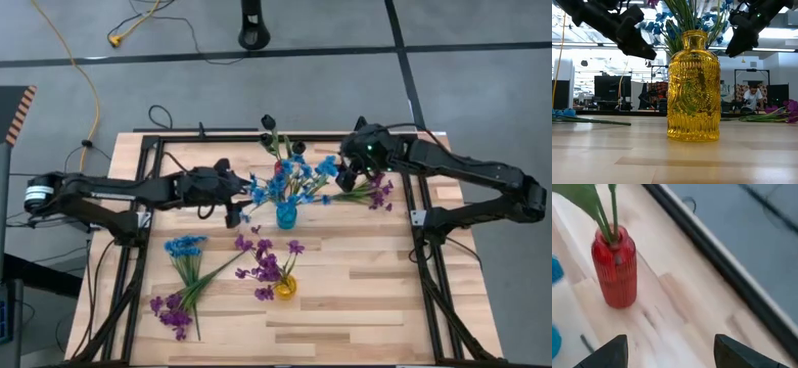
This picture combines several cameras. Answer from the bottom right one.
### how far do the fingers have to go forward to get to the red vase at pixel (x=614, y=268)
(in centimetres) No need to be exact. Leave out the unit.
16

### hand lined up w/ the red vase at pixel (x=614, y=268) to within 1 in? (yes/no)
no

